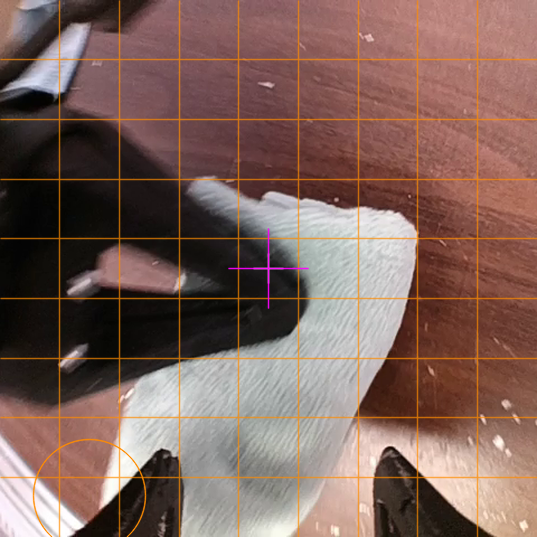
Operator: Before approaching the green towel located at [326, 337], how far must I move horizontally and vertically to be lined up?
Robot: 14 millimeters to the right, then 25 millimeters up
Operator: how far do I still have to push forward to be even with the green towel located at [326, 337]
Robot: 27 millimeters
